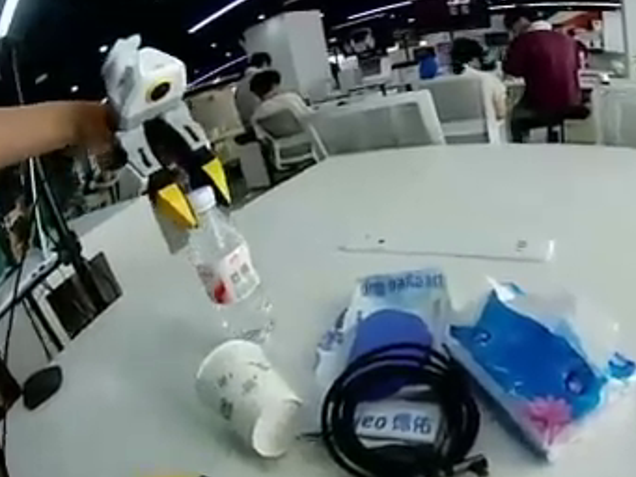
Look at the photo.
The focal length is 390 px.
I want to know how far the spot at pixel (478, 366) is from the camera. Use a full sentence.

In camera coordinates, the spot at pixel (478, 366) has a depth of 280mm.

Depth estimate for the spot at pixel (493, 332), please. Use a full sentence.

The picture puts the spot at pixel (493, 332) at a depth of 285mm.

What's the depth of the spot at pixel (273, 422) in this frame? Use a full sentence.

Looking through the camera, the spot at pixel (273, 422) is about 285mm away.

Please tell me the depth of the spot at pixel (243, 429) as seen from the camera. Use a full sentence.

Along the camera's viewing axis, the spot at pixel (243, 429) is 286mm out.

Need depth of the spot at pixel (500, 340) from the camera. Use a full sentence.

The spot at pixel (500, 340) has a depth from the camera of 276mm.

i need the depth for the spot at pixel (299, 187)
Use a full sentence.

Measured from the camera, the spot at pixel (299, 187) is 1076mm away.

Report the depth value at the spot at pixel (400, 21). Use a full sentence.

The distance from the camera to the spot at pixel (400, 21) comes out to 5016mm.

